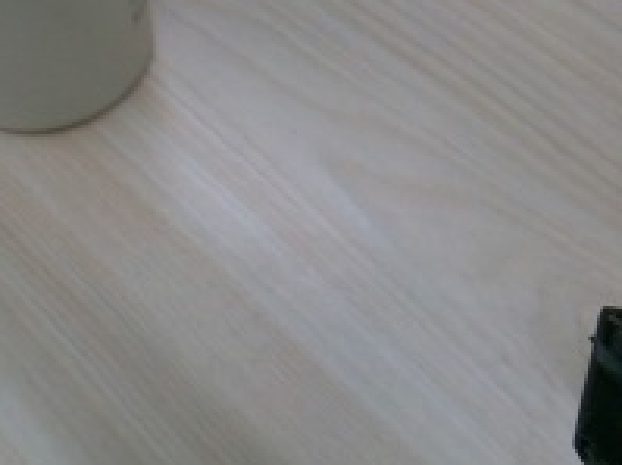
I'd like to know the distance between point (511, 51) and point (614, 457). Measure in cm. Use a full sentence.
Between point (511, 51) and point (614, 457), the distance is 20.0cm.
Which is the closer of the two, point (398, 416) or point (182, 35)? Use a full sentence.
Of point (398, 416) and point (182, 35), the camera is closer to point (398, 416).
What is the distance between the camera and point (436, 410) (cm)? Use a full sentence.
Along the camera's viewing axis, point (436, 410) is 20.0cm out.
